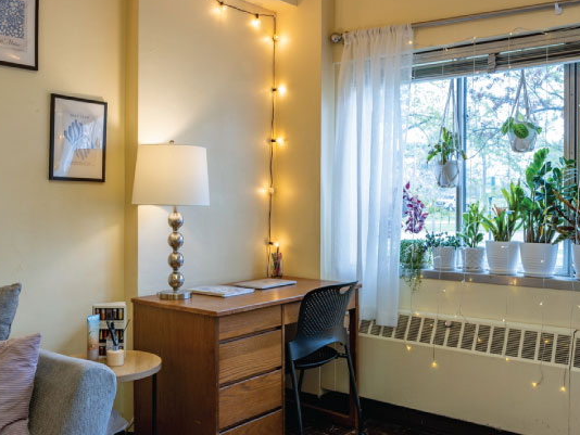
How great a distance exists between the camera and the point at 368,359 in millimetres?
3595

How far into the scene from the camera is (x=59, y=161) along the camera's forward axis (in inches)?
109

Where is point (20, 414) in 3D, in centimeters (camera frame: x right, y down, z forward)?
(-87, 64, 193)

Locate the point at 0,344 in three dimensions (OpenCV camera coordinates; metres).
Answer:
(-0.97, 0.43, 2.02)

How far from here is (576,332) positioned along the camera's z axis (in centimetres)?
306

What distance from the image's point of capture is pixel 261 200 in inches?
149

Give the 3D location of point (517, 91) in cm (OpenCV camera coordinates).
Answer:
(117, -65, 332)

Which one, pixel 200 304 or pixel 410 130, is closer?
pixel 200 304

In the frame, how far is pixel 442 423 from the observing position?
3362mm

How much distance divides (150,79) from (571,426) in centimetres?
260

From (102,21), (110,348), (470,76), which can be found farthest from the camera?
(470,76)

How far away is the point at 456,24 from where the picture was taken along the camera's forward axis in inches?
134

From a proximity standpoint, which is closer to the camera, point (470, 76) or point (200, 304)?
point (200, 304)

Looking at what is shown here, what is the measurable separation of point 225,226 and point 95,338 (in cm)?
117

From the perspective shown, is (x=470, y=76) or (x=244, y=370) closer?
(x=244, y=370)

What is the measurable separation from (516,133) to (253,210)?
1.49 meters

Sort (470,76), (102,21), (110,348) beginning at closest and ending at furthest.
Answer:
(110,348)
(102,21)
(470,76)

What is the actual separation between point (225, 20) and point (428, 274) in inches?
72.0

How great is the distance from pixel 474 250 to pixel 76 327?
209cm

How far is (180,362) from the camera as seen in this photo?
271 cm

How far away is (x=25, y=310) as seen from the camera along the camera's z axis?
263cm

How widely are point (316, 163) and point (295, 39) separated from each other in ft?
2.56

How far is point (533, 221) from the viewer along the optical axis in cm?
326
